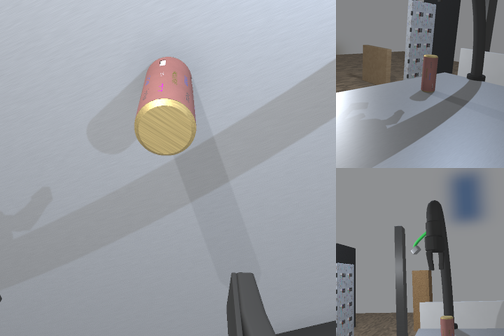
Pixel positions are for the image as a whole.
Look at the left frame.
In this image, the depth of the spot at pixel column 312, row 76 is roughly 15.8 in.
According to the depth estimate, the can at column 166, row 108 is 11.2 in from the camera.
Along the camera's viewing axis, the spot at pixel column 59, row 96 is 16.7 in out.
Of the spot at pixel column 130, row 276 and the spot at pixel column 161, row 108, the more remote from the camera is the spot at pixel column 130, row 276.
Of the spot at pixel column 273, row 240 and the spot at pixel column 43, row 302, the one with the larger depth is the spot at pixel column 43, row 302.
